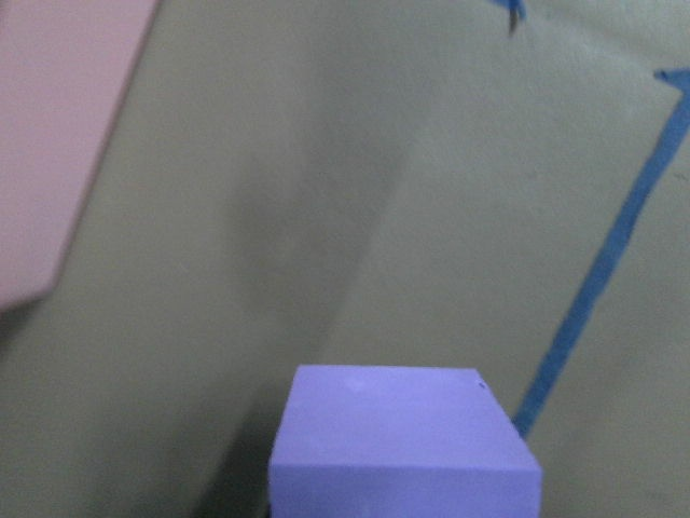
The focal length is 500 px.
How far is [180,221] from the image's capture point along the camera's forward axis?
238 mm

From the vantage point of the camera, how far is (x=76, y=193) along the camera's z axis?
0.23 meters

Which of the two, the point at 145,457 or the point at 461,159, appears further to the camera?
the point at 145,457

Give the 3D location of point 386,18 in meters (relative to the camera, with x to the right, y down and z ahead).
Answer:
(0.018, -0.107, 0.224)

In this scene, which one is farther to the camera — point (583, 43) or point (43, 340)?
point (43, 340)

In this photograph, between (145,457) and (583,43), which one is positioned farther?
(145,457)

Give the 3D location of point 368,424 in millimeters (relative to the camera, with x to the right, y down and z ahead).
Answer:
(6, 42, 126)

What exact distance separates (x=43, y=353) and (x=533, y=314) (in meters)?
0.24

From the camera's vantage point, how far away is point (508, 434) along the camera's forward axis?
12.4 centimetres

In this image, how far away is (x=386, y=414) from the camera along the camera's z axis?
0.432ft

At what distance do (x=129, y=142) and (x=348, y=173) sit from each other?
0.346 feet

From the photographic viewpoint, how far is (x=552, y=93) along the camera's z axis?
0.22m

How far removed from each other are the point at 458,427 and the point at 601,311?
13.1cm

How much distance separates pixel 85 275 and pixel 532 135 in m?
0.22

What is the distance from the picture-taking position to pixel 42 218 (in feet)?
0.72

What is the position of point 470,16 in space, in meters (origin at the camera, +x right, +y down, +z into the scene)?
(0.055, -0.106, 0.220)

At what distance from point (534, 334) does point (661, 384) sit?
0.06 m

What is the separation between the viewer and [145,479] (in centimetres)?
24.8

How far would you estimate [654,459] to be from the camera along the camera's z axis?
22.5 centimetres

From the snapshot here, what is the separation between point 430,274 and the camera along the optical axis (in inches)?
9.02

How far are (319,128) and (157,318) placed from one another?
0.12 metres
